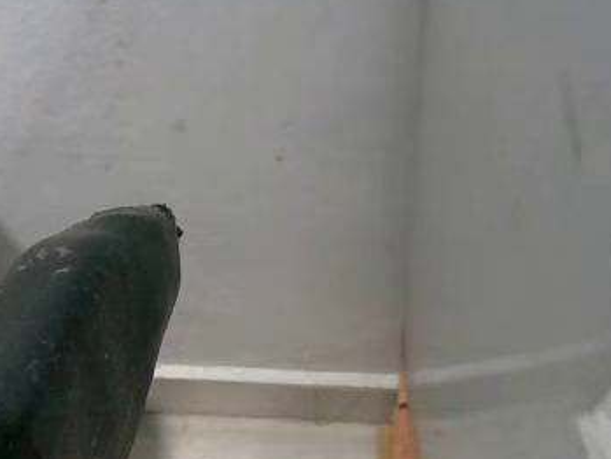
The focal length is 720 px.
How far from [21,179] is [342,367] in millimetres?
424

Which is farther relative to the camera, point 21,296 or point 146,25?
point 146,25

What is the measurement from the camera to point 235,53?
60.7 cm

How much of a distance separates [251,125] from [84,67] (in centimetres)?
15.3

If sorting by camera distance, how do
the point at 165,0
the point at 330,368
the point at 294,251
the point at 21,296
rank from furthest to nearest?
the point at 330,368, the point at 294,251, the point at 165,0, the point at 21,296

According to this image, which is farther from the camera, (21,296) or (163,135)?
(163,135)

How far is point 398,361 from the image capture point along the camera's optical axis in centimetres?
85.9

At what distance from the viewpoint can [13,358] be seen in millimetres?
64

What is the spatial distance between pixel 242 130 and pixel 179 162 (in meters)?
0.076

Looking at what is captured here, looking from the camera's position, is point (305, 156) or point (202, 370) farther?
point (202, 370)

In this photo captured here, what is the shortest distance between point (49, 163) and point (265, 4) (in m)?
0.281

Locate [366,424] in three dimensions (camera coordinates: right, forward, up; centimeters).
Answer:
(8.0, 92.2, -25.3)

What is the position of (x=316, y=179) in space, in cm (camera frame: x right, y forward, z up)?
(1.1, 68.5, 4.8)

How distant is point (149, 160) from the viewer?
0.693 meters

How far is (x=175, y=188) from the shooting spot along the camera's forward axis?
71.3cm

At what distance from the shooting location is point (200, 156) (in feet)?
2.242

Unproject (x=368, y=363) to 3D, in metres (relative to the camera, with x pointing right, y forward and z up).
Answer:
(0.078, 0.869, -0.164)

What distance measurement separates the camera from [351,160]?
2.183 feet

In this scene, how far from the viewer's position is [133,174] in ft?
2.319

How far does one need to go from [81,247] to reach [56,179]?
0.679 meters

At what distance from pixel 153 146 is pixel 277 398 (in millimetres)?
388

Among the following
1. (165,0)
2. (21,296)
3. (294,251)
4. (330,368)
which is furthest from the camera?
(330,368)

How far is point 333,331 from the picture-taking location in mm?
837
